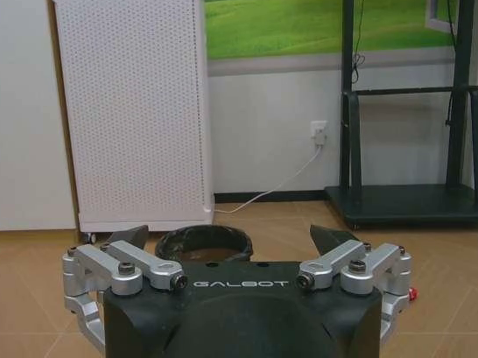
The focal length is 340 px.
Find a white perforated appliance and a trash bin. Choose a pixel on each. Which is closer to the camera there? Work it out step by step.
White perforated appliance: at (132, 31), depth ≈ 128.0 cm
Trash bin: at (198, 243), depth ≈ 95.2 cm
Comparison: 95.2 < 128.0
Closer to the camera: trash bin
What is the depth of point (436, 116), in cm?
174.8
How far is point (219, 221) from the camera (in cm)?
166.4
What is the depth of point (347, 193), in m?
1.67
